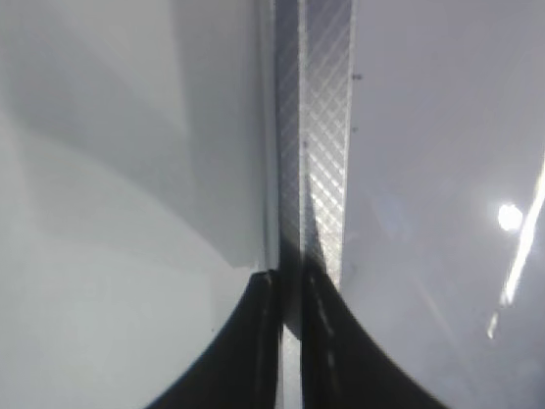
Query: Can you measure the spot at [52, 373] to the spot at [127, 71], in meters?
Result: 0.115 m.
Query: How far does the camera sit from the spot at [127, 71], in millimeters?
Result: 122 mm.
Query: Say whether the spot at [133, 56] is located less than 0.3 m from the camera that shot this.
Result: Yes.
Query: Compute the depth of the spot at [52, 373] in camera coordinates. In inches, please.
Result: 6.9 in.
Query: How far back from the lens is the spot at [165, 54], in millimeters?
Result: 121 mm.
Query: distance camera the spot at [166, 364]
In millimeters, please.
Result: 185 mm.
